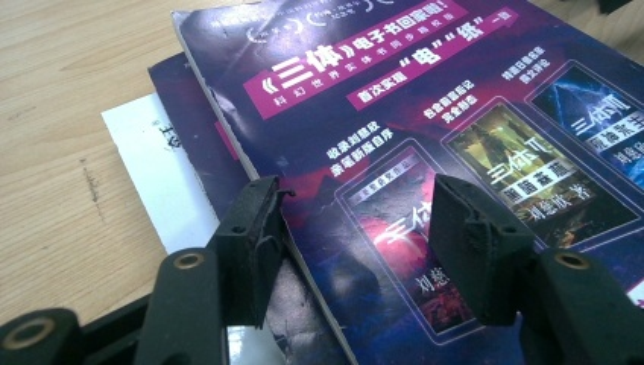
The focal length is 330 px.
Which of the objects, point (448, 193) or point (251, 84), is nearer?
point (448, 193)

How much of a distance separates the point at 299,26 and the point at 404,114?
7.7 cm

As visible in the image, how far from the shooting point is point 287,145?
0.119 metres

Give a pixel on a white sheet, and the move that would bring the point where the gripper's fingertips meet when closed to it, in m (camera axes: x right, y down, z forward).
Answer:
(152,175), offset (-0.081, -0.010, 0.024)

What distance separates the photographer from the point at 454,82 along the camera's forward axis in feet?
0.471

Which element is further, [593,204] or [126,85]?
[126,85]

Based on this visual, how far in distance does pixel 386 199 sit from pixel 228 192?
5.3 cm

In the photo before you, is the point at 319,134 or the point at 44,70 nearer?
the point at 319,134

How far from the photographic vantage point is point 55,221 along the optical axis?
0.149m

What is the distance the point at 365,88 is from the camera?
5.60 inches

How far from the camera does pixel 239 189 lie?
11.3 centimetres

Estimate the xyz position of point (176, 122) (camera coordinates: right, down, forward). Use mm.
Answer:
(-62, -26, 141)

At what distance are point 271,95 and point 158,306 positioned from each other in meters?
0.103

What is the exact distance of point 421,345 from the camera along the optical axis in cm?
8.1

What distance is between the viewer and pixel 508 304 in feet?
0.225

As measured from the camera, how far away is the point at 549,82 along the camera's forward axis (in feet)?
0.460

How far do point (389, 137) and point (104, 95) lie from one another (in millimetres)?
173

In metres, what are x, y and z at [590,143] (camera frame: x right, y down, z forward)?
(0.095, -0.014, 0.116)
